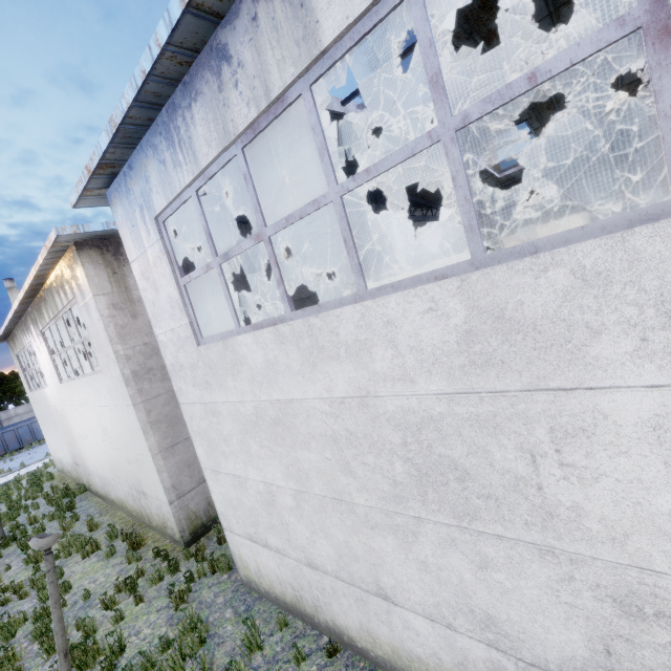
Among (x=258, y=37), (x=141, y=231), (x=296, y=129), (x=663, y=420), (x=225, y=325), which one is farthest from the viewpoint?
(x=225, y=325)

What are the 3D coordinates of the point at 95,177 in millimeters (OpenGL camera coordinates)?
(-3844, 2532, -5383)

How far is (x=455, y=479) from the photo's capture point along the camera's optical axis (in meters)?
3.08

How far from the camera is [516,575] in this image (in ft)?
9.67

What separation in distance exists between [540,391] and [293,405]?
2.77 metres

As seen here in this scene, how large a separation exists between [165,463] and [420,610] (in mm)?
7038

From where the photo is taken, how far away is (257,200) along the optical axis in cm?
381

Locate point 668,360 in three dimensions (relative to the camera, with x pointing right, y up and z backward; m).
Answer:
(1.96, -0.14, -1.97)

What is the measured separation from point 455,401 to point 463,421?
0.19 metres

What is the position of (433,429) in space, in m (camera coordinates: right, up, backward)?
(0.90, -0.86, -3.08)

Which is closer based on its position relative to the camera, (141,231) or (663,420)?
(663,420)

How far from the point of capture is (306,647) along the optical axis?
519 cm

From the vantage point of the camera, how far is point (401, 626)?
4.09 meters

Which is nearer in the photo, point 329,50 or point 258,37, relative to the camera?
point 329,50

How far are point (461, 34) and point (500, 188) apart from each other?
12806 millimetres

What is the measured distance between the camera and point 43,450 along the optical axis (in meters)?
27.6

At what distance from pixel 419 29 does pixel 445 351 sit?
236cm

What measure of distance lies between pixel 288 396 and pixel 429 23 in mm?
3749

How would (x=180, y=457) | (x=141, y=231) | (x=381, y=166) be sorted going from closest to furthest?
(x=381, y=166) < (x=141, y=231) < (x=180, y=457)

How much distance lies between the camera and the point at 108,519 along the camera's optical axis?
11.6m

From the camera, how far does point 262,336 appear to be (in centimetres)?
429

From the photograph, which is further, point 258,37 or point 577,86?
point 577,86

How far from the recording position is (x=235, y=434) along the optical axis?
17.7 ft
